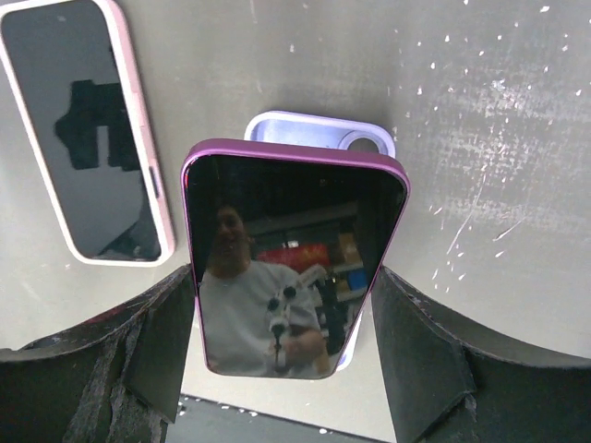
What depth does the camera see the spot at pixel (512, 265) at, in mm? around 189 millimeters
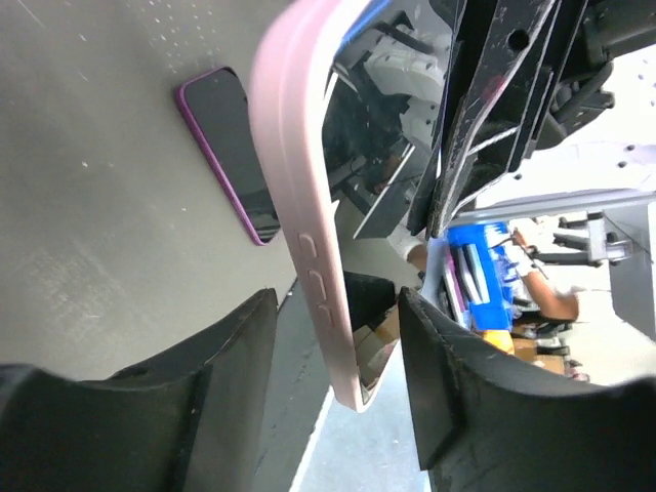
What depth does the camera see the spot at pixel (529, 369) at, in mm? around 76 millimeters
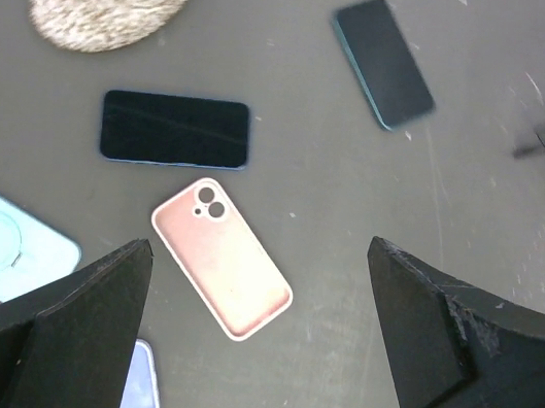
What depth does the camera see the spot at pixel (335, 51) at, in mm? around 444 millimeters
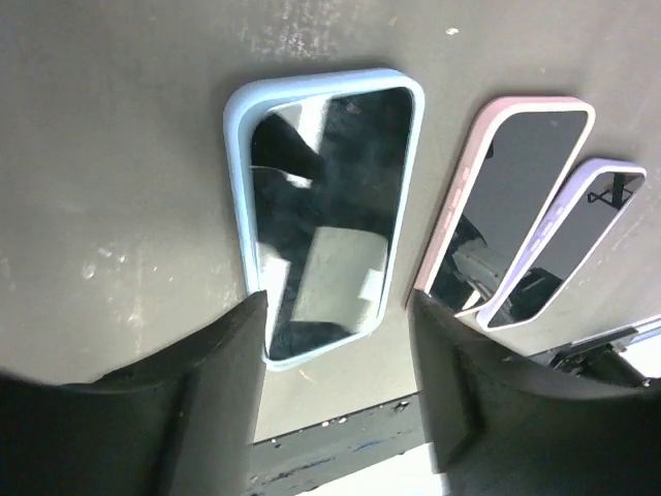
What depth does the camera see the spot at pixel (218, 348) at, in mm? around 91 millimeters
